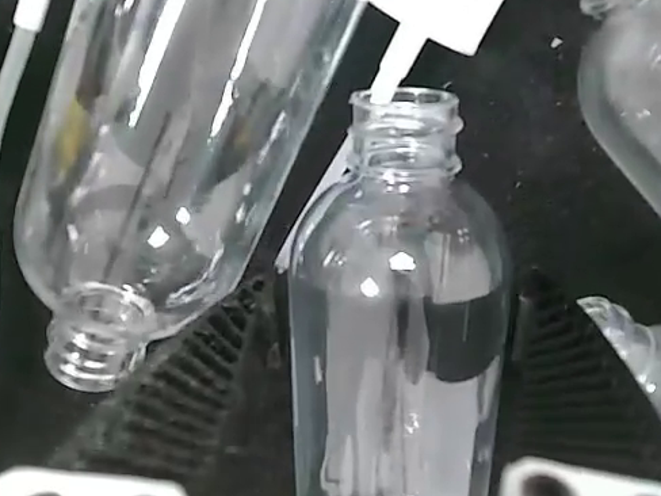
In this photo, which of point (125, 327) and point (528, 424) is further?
point (125, 327)

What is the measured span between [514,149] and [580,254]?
1.10 inches

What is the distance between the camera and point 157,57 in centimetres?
9.5

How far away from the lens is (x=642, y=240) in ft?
0.425

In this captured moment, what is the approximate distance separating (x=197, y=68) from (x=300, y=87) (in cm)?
1.7

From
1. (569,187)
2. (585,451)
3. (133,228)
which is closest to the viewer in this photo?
(585,451)

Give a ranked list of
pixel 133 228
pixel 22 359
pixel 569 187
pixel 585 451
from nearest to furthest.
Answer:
pixel 585 451 < pixel 133 228 < pixel 569 187 < pixel 22 359

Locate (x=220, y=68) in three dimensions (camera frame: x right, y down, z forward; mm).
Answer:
(-18, -28, 97)

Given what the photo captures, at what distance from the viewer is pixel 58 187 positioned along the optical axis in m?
0.104

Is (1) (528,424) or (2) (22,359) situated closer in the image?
(1) (528,424)

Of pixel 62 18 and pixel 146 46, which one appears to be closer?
pixel 146 46

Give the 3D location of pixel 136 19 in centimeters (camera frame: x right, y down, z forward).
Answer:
(-3.0, -3.5, 9.4)

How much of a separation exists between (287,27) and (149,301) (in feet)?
0.176

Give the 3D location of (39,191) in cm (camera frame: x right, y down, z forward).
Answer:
(-4.9, -1.0, 10.5)

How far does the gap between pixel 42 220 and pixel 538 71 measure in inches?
3.72

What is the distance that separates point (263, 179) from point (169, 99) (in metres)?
0.021

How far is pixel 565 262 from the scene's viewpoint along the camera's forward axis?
132 mm

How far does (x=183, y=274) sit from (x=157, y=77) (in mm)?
35

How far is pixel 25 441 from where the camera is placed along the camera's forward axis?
6.19 inches

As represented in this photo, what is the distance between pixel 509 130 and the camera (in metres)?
0.122

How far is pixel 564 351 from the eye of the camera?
10.1cm

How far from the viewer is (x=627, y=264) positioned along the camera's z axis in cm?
13.2

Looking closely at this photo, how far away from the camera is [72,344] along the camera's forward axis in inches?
4.49
